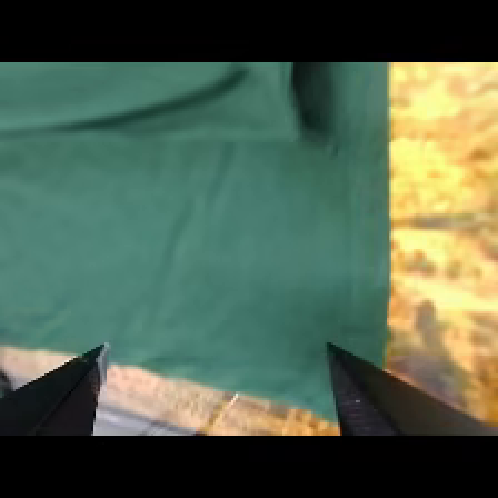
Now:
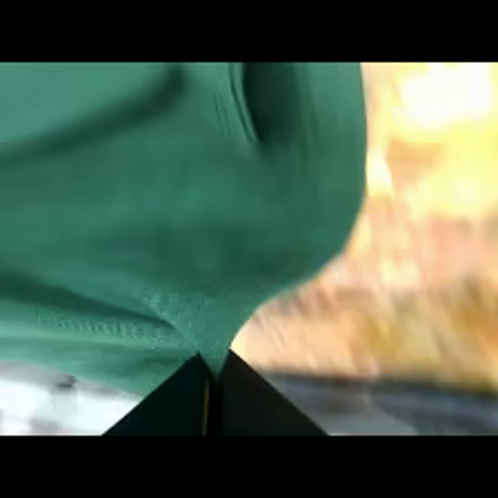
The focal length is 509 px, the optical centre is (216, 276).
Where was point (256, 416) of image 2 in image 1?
on the gripper
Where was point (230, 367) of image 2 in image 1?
on the gripper
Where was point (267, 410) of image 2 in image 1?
on the gripper
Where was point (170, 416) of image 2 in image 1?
on the gripper
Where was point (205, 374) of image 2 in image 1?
on the gripper
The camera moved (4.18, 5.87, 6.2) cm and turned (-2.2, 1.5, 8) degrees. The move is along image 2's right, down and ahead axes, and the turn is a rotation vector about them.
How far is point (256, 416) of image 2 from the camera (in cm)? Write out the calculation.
Match in image 1: it moves with the camera, so can't triangulate
Depth by eye ≈ 13.4 cm
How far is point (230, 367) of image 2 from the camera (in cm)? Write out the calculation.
Match in image 1: it moves with the camera, so can't triangulate
Depth by eye ≈ 17.1 cm
